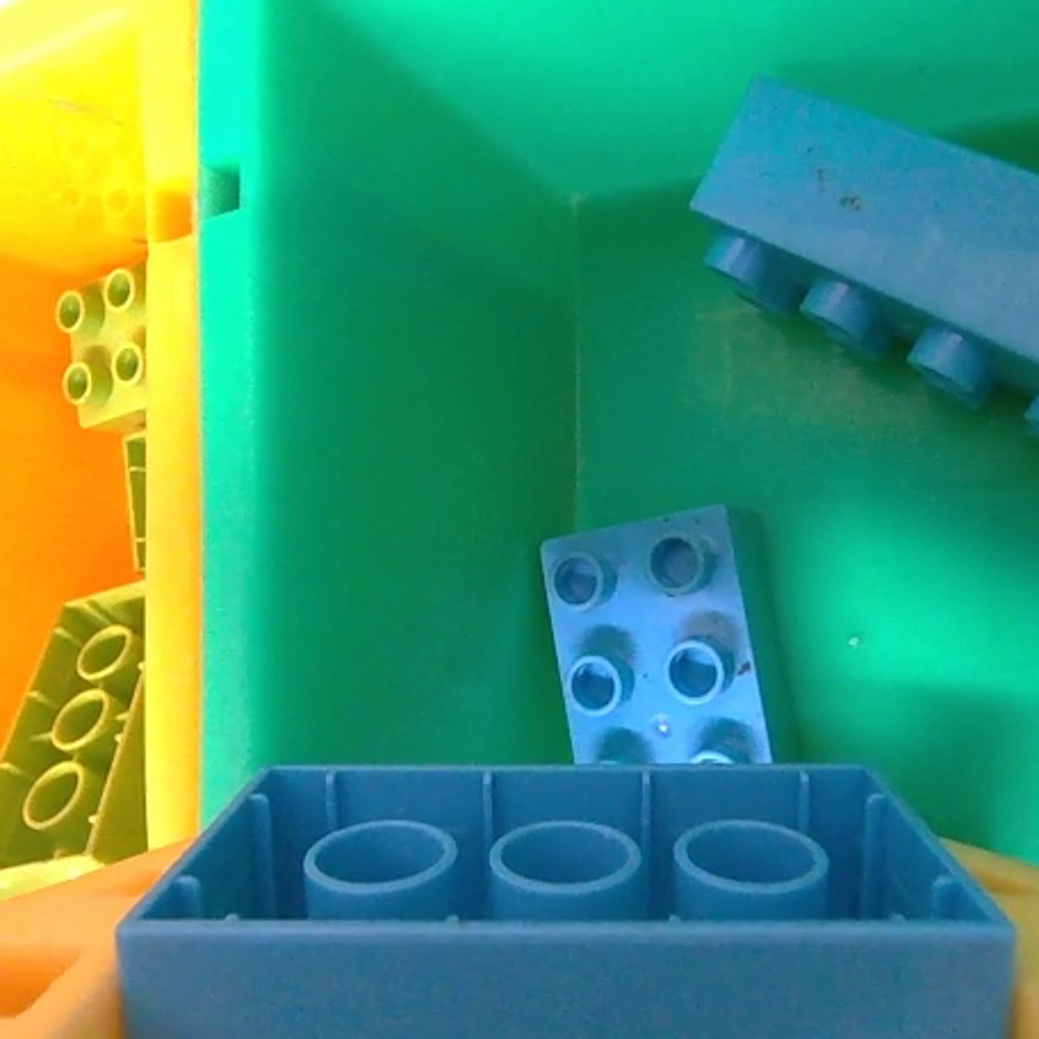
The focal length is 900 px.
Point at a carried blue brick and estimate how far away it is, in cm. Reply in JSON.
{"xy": [563, 903], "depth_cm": 7.0}
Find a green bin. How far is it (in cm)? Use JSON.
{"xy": [404, 424], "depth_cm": 12.7}
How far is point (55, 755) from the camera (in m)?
0.176
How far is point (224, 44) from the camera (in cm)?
10.5
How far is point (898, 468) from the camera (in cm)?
14.1
